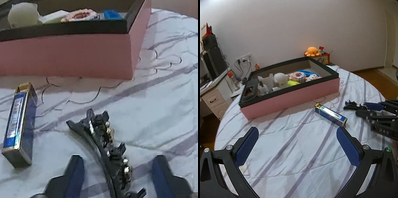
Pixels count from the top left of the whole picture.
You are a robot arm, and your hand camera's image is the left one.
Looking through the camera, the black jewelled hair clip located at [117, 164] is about 109 millimeters away.
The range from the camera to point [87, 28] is 169 millimeters.
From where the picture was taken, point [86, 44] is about 179 millimeters away.
